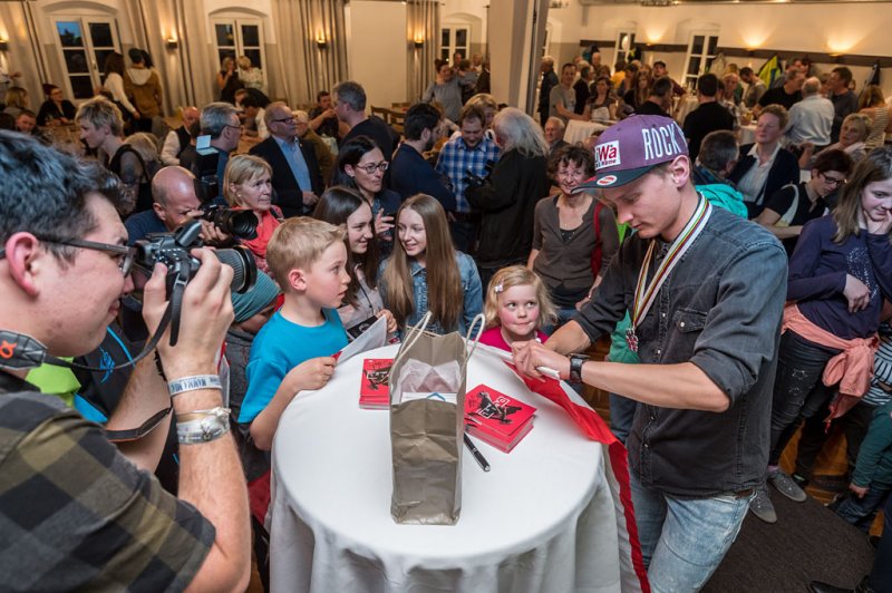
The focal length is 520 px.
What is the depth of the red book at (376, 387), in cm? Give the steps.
Opposite edges: (378, 358), (373, 409)
True size ≈ 15.8 cm
Apparent size = √((378 − 373)² + (409 − 358)²) = 51 px
Distance = focal length × true size / apparent size = 520 × 15.8 / 51 = 161.1 cm
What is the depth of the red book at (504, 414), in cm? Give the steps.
Opposite edges: (465, 398), (531, 429)
True size ≈ 20.7 cm
Apparent size = √((531 − 465)² + (429 − 398)²) = 73 px
Distance = focal length × true size / apparent size = 520 × 20.7 / 73 = 147.5 cm
